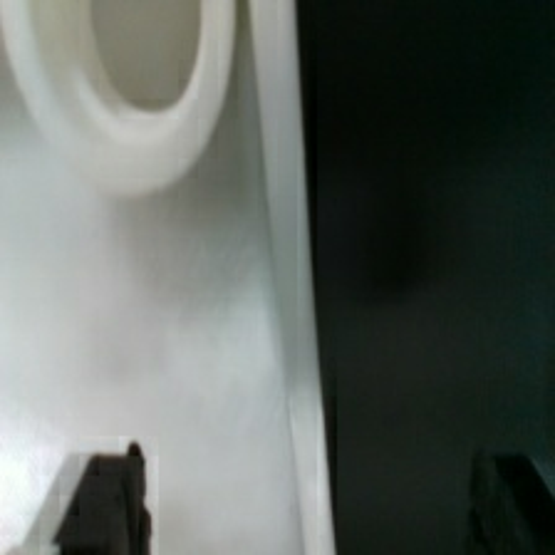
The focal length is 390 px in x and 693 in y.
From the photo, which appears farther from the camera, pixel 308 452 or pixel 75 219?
pixel 308 452

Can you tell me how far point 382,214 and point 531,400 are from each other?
6.0cm

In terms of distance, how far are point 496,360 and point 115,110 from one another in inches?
4.20

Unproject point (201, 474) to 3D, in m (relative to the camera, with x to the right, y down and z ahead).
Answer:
(-0.022, 0.031, 0.108)

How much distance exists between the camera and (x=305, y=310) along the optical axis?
0.102 meters

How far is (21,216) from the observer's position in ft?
0.285

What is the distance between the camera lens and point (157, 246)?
0.091 meters

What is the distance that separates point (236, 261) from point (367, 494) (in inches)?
2.24

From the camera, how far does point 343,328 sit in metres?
0.105

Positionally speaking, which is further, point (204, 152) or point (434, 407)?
point (434, 407)

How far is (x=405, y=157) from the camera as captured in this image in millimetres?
98

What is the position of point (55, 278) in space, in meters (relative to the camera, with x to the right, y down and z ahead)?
(-0.052, 0.001, 0.091)

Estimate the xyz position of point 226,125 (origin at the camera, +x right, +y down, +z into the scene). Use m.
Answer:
(-0.013, -0.019, 0.090)

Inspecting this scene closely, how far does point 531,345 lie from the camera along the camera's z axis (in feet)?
0.373

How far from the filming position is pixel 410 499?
0.386 feet

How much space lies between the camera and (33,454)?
10.1 centimetres

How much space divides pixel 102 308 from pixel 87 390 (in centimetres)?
1.4

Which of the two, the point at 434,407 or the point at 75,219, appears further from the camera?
the point at 434,407

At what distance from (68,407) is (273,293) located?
2.15 inches

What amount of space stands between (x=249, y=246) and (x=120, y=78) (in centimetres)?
3.5

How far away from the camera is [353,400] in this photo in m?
0.110
